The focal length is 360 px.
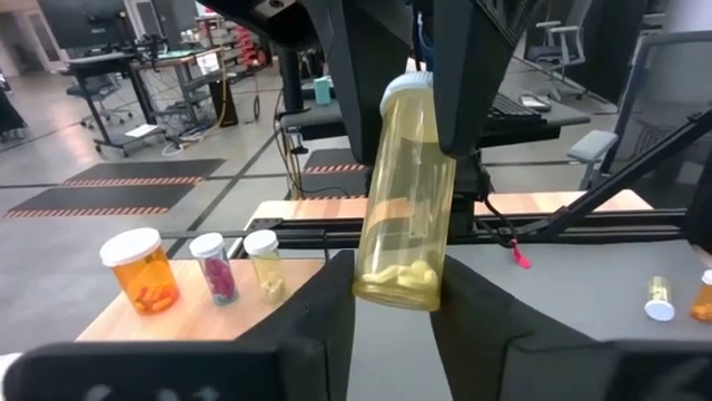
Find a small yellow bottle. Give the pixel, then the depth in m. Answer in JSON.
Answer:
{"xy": [264, 262], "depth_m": 0.298}

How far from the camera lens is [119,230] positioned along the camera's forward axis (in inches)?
96.04

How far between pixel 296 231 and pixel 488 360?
0.63 m

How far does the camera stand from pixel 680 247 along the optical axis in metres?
0.53

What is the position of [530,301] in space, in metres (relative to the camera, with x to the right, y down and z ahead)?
(0.227, 0.129, 0.476)

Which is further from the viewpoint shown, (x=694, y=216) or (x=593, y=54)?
(x=593, y=54)

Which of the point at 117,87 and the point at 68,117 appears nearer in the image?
the point at 117,87

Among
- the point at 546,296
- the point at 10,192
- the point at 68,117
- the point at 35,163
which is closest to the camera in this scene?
the point at 546,296

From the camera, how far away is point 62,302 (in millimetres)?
1862

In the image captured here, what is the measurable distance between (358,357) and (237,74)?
5.08 meters

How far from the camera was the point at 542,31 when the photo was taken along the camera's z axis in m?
3.88

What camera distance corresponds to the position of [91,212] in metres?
2.71

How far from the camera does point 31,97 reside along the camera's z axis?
461.8 centimetres

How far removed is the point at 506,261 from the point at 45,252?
285.7 centimetres

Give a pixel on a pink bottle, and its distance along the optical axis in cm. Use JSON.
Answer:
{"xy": [211, 267], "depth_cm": 30.2}

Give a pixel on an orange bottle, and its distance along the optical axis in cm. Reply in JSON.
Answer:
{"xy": [141, 271], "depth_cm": 29.8}

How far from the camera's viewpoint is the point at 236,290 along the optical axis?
33.0 centimetres

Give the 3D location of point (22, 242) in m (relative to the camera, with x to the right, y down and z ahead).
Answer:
(-2.292, 0.260, 2.431)

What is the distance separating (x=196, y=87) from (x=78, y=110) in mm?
2072

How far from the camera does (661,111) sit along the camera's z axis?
1.37m
